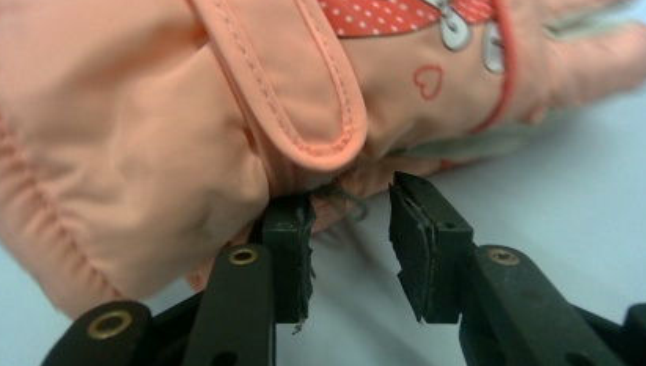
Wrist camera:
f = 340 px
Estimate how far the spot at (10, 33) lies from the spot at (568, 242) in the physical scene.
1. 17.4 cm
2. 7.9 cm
1
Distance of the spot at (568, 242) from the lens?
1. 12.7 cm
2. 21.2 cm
1
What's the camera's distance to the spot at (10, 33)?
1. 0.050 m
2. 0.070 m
2
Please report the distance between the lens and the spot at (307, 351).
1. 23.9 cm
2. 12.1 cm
2
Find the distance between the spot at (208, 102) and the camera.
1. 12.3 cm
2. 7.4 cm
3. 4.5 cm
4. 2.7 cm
2
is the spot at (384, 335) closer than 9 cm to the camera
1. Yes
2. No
2
